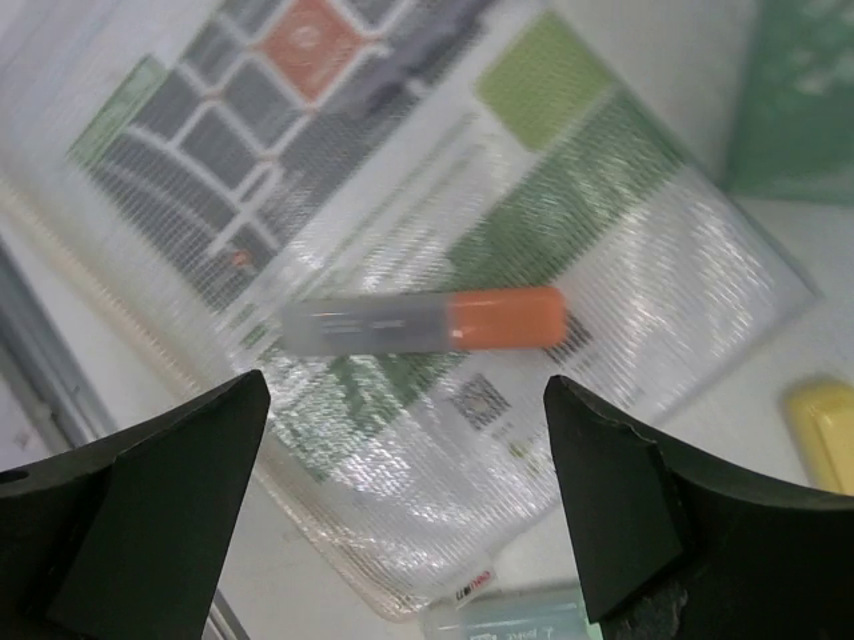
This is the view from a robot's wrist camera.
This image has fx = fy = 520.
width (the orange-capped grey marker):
2.6 centimeters
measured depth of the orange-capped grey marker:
22.0 centimeters
